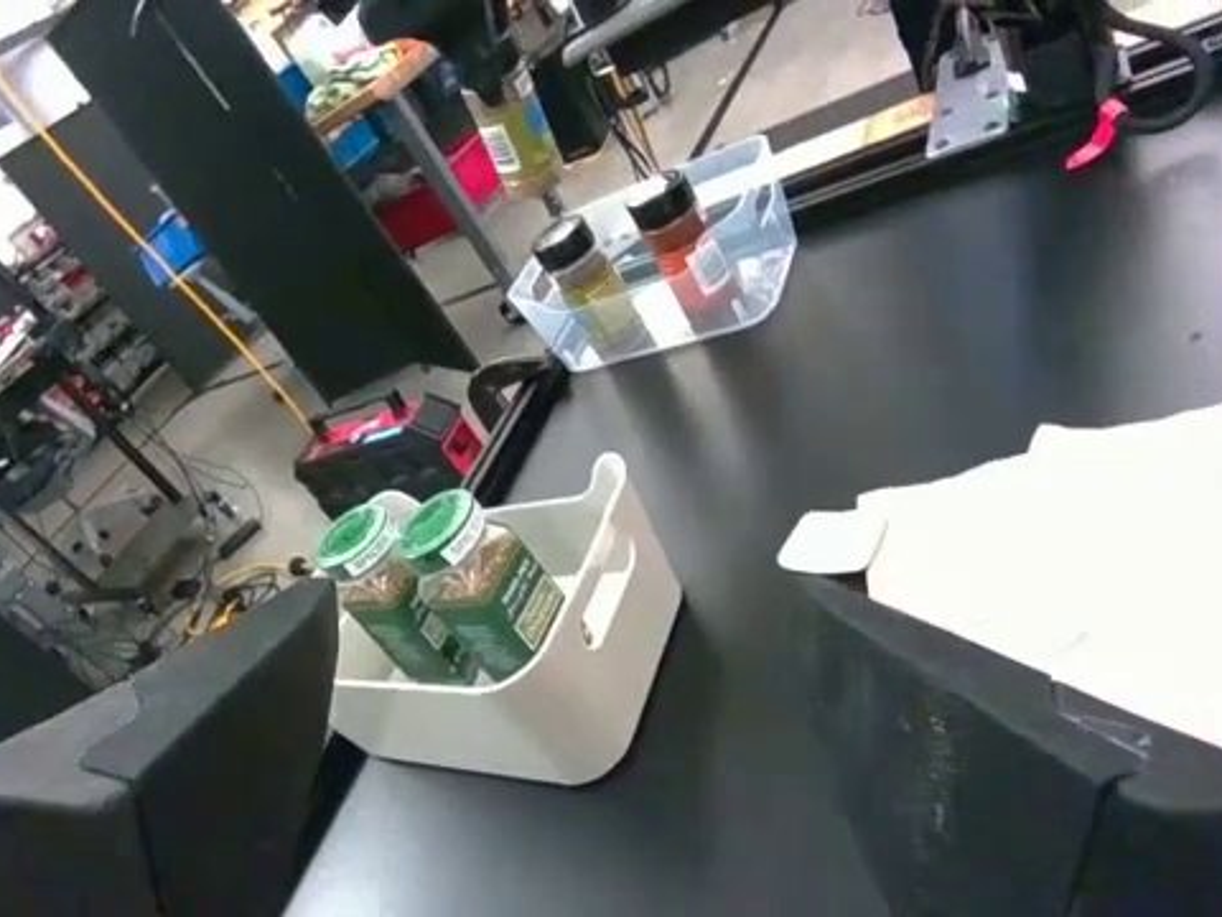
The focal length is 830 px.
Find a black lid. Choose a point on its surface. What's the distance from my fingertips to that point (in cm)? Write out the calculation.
Where the fingertips would meet: pixel (564, 610), depth ≈ 11.0 cm
Black lid: pixel (665, 199), depth ≈ 55.3 cm
Forward = object depth − fingertip depth = 55.3 − 11.0 = 44.3 cm
Right of the fingertips ≈ 10.9 cm
Down from the fingertips ≈ -19.8 cm
Straight-line distance = √(forward² + right² + down²) = √(44.3² + 10.9² + (-19.8)²) = 49.7 cm
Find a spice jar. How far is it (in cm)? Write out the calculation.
Position in the image: (586, 276)
Edges: (550, 224), (631, 351)
Size in the image = √((631 − 550)² + (351 − 224)²) = 151 px
Physical size ≈ 11.2 cm
Distance = focal length × physical size / size in the image = 830 × 11.2 / 151 = 61.6 cm
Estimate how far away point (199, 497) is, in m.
3.463
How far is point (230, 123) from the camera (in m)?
2.754
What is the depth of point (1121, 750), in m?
0.061
